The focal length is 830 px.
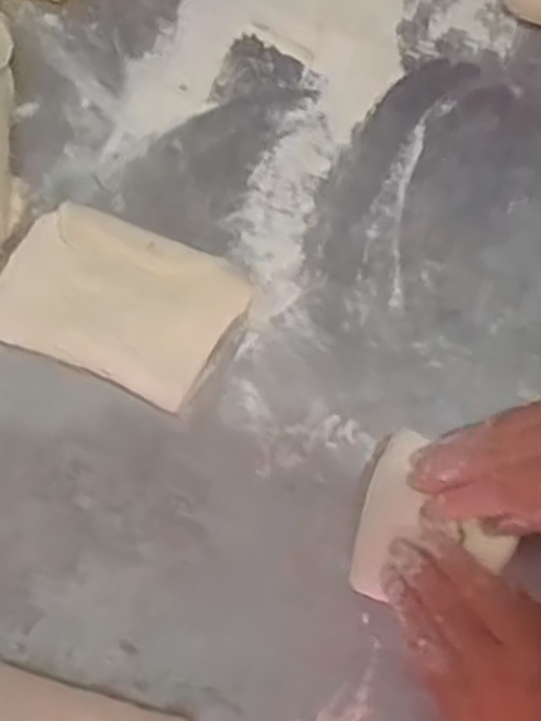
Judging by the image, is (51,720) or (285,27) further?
(285,27)

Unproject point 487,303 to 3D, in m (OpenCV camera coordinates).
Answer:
(0.141, -0.037, 0.527)

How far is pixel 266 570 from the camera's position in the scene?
0.48 meters

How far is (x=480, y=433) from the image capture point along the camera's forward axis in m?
0.44

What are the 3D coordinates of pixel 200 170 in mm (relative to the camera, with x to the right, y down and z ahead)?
(-47, -131, 574)

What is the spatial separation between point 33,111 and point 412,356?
1.034 ft

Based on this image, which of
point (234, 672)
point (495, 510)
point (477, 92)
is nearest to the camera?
point (495, 510)

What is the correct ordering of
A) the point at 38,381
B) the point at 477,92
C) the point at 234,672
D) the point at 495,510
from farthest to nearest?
the point at 477,92, the point at 38,381, the point at 234,672, the point at 495,510

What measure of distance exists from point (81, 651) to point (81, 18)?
0.43 meters

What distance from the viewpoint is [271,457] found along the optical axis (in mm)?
504

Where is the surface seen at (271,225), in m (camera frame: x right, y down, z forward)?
(0.002, -0.090, 0.553)

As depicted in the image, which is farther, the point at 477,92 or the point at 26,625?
the point at 477,92

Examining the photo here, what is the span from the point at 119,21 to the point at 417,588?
44.7 cm

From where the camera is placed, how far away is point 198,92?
0.59m

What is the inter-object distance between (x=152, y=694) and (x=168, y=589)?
5.5 cm

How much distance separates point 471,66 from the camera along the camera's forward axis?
0.58m

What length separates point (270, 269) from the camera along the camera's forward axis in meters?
0.54

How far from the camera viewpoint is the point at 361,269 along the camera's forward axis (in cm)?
54.1

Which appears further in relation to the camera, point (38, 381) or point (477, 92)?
point (477, 92)

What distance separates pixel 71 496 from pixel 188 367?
101mm

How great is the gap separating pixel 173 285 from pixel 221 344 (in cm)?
4.8

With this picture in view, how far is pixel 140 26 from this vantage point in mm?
611

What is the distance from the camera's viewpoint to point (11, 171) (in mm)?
567
